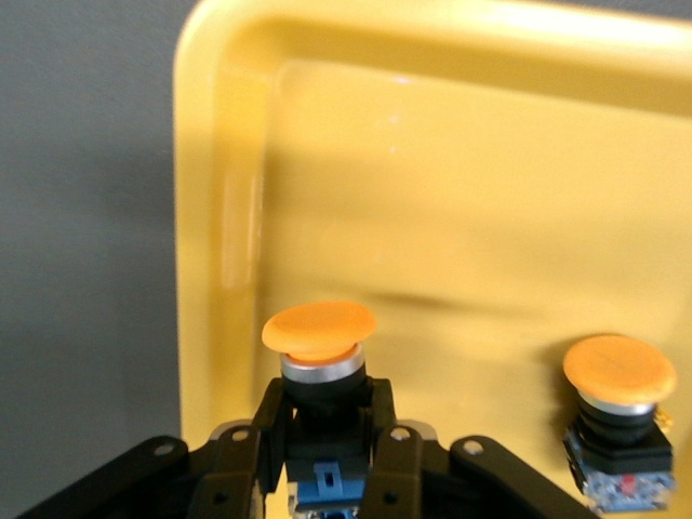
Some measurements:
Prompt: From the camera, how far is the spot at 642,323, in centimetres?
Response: around 18.6 centimeters

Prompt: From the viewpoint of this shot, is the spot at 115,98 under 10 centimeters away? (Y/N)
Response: N

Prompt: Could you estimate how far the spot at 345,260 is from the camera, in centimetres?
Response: around 19.0 centimeters

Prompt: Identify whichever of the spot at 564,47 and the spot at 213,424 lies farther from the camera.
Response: the spot at 213,424

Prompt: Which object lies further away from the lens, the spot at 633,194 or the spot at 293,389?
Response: the spot at 633,194

